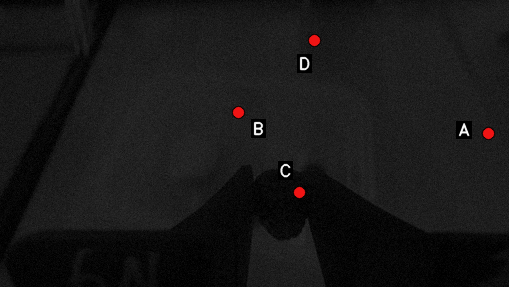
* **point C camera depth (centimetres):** 9
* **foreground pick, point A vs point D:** point A
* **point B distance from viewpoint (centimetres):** 30
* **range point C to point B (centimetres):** 22
